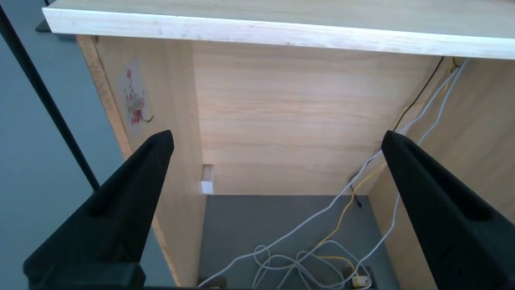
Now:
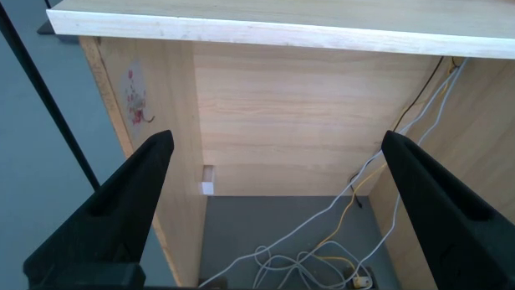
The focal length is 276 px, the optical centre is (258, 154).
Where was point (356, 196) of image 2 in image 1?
[356, 195]
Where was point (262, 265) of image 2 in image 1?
[261, 264]
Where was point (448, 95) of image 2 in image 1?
[449, 94]
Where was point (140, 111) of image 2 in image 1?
[138, 111]
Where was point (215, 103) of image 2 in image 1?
[214, 102]
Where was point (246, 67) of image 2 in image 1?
[246, 66]
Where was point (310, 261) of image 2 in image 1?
[309, 260]
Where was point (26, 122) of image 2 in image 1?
[24, 121]
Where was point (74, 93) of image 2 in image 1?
[73, 91]
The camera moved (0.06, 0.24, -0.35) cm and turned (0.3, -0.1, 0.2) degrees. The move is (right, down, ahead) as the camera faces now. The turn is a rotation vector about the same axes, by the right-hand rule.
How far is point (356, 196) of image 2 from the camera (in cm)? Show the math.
In image 1: (356, 195)
Lens distortion: small
Without the rotation = (356, 195) rotated by (-0.3, 0.1, -0.2) degrees = (357, 196)
Disparity in x = 357 - 356 = 1 px, too small to triangulate
Estimated depth ≈ 123.0 cm
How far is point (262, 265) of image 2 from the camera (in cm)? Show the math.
In image 1: (261, 264)
Lens distortion: small
Without the rotation = (261, 264) rotated by (-0.3, 0.1, -0.2) degrees = (262, 266)
Disparity in y = 266 - 265 = 1 px, too small to triangulate
Estimated depth ≈ 102.8 cm
